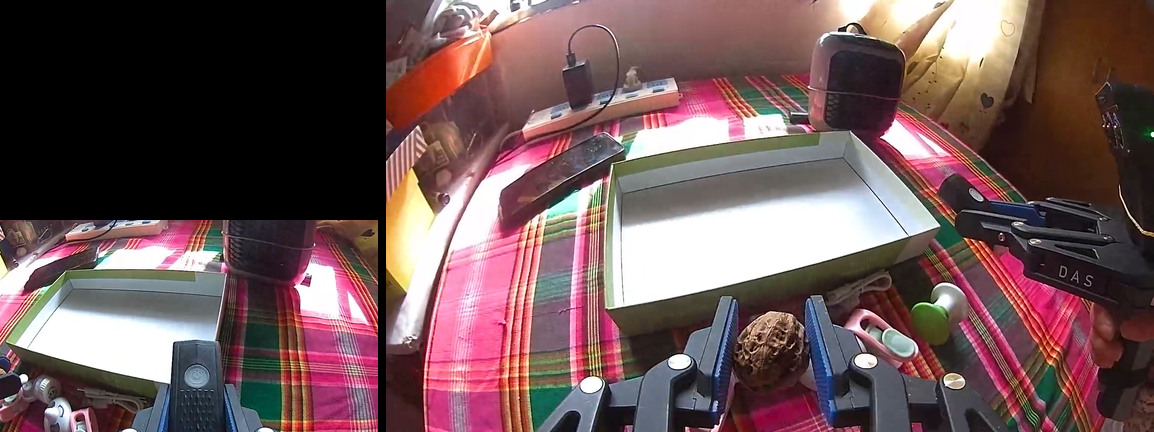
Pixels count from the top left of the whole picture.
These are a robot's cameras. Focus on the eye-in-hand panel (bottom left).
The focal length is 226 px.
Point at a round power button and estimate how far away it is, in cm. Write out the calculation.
Position in the image: (197, 376)
Endpoints: (185, 370), (208, 381)
Apparent size = √((208 - 185)² + (381 - 370)²) = 25 px
True size ≈ 1.3 cm
Distance = focal length · true size / apparent size = 226 · 1.3 / 25 = 11.8 cm
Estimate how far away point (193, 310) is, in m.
0.259
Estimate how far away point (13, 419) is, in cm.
17.4
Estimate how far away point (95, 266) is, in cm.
36.1
